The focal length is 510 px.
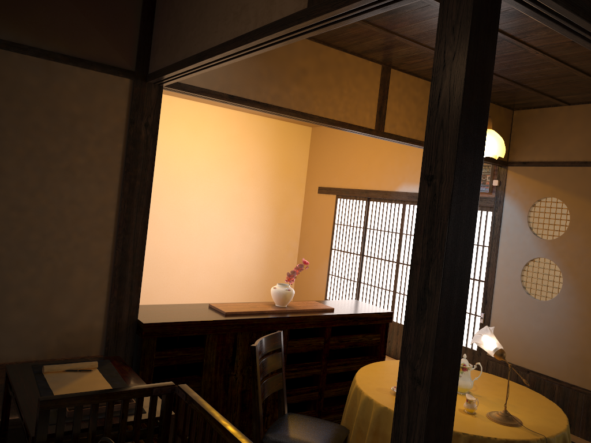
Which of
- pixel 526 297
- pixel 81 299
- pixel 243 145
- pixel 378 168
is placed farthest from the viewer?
pixel 243 145

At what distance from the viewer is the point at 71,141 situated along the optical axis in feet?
9.62

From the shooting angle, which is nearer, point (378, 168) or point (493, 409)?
point (493, 409)

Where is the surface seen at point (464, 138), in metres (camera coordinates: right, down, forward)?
(0.41, -0.17, 1.24)

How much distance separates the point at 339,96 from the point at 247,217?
396 cm

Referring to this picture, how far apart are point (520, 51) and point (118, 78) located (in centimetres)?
272

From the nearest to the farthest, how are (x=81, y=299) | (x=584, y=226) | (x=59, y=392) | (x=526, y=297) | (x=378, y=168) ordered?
(x=59, y=392) < (x=81, y=299) < (x=584, y=226) < (x=526, y=297) < (x=378, y=168)

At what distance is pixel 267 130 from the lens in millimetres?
7805

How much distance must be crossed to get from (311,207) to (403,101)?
12.6ft

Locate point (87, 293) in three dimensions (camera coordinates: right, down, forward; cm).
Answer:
(-124, 51, 304)

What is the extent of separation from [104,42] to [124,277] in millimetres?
1407

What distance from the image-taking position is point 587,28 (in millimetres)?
1584

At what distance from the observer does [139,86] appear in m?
3.12

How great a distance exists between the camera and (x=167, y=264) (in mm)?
7024

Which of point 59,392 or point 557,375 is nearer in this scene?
point 59,392

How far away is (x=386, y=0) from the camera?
1.55 metres

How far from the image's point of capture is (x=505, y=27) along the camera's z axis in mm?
3204

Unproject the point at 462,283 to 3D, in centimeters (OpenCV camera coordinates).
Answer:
(41, 19, 127)

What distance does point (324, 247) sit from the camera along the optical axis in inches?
305

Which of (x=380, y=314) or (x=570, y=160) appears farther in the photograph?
(x=570, y=160)

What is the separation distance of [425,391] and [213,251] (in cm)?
636

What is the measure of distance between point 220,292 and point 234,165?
1.88 m

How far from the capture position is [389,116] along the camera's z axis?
4364mm
